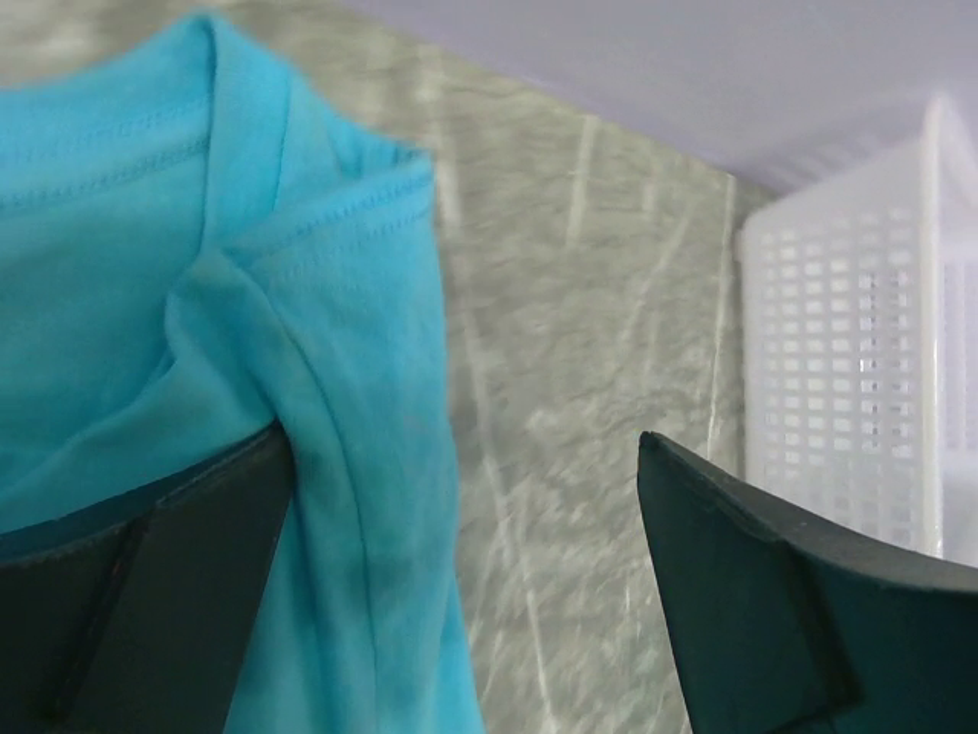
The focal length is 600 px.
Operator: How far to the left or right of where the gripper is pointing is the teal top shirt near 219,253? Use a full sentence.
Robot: I need to move sideways to line up with the teal top shirt near 219,253, and the move is 5.6 centimetres to the left.
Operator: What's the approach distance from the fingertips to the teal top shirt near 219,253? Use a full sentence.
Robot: The approach-axis offset between the TCP and the teal top shirt near 219,253 is 2.6 centimetres.
